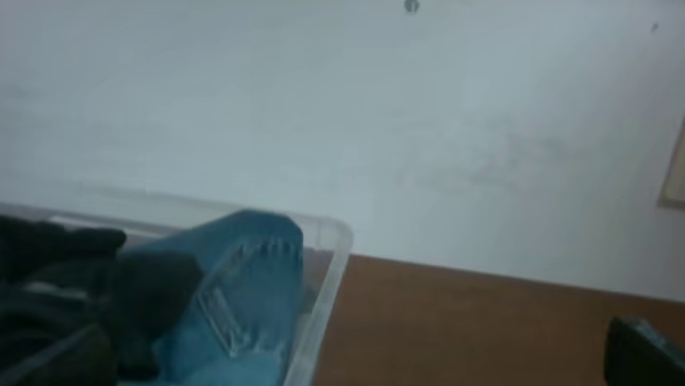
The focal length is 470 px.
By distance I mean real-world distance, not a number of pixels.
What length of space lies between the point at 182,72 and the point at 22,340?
1.578 ft

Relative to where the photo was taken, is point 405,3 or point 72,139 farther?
point 72,139

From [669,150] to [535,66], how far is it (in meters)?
0.20

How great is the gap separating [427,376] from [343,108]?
0.33 metres

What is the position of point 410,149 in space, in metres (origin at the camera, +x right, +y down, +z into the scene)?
(0.087, -0.056, 0.609)

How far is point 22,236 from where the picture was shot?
349mm

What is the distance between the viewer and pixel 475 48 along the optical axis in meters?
0.56

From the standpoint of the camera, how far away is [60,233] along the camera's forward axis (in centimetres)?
37.4

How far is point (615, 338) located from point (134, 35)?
65.7 cm

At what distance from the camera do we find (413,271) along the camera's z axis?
2.087 ft

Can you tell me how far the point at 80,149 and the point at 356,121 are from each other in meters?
0.40

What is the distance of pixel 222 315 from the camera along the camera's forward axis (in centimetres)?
28.3

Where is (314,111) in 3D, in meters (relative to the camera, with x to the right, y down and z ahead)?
(-0.037, -0.106, 0.610)

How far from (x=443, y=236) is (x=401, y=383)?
0.25 meters

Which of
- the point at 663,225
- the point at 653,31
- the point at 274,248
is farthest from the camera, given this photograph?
the point at 663,225

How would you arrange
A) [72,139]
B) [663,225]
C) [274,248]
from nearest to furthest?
[274,248]
[663,225]
[72,139]

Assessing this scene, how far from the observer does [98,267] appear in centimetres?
29.7

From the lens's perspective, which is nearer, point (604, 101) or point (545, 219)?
point (604, 101)

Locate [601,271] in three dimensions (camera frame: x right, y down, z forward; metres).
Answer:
(0.343, 0.104, 0.629)

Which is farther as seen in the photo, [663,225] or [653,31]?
[663,225]

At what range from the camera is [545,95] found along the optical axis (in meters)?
0.57

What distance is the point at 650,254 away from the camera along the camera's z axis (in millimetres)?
613

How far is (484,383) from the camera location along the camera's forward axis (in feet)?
1.44
